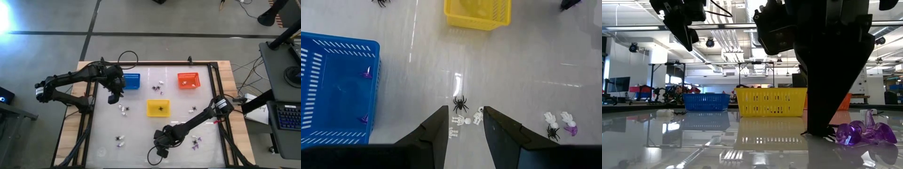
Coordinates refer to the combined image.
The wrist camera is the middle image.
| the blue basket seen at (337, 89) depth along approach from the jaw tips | 14 cm. |
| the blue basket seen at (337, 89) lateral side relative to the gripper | Left. |
